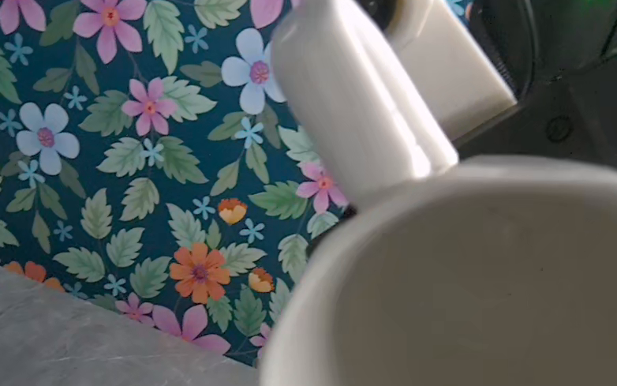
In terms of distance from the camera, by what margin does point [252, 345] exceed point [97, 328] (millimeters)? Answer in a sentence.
Point [252, 345] is farther from the camera than point [97, 328] by 114 millimeters.
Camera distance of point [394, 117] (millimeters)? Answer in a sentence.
The camera sees point [394, 117] at a depth of 100 millimeters.
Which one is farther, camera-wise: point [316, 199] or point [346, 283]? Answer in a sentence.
Checking point [316, 199] against point [346, 283], the farther from the camera turns out to be point [316, 199].
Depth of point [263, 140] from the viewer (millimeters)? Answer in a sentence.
Point [263, 140] has a depth from the camera of 698 millimeters.
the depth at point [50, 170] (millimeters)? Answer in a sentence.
From where the picture was taken, point [50, 170] is about 732 millimeters away.
